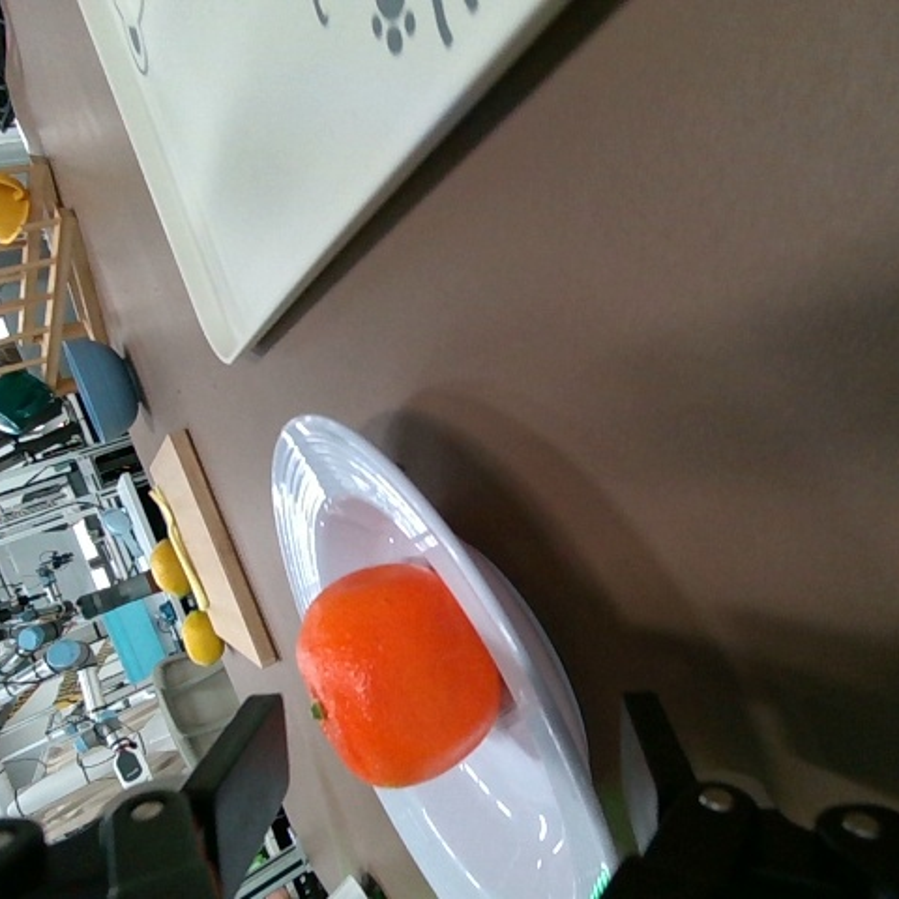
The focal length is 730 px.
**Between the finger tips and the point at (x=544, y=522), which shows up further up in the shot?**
the point at (x=544, y=522)

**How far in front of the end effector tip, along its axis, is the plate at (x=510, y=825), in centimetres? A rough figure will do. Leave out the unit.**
10

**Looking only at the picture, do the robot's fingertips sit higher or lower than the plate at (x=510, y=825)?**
higher

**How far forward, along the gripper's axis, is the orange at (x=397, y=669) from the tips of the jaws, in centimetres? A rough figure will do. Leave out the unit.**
5

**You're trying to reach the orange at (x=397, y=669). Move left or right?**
left

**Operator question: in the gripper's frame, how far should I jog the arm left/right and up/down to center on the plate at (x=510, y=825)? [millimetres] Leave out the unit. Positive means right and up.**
(15, -91)

